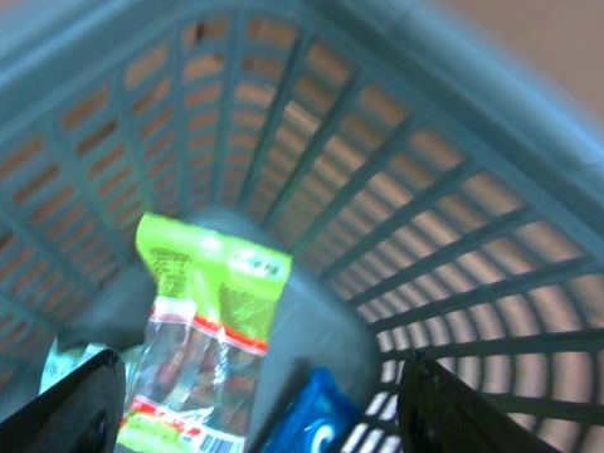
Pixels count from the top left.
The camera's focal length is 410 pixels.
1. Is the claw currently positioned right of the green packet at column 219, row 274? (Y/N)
Y
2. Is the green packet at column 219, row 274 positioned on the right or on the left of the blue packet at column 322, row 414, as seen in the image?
left
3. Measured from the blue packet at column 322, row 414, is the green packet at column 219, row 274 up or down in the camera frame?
up
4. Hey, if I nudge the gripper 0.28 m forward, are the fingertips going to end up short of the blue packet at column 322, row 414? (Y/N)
N
